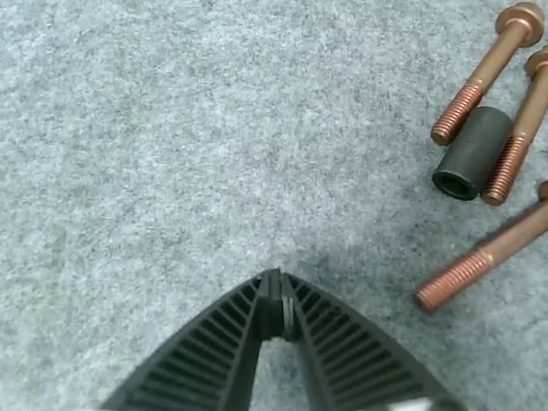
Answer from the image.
how wide would u say the sleeve is -> 0.018 metres
The sleeve, length end to end? -> 0.037 metres
Give an estimate of the distance between the sleeve at pixel (473, 152) and the bolts at pixel (502, 248). -> 0.036 metres
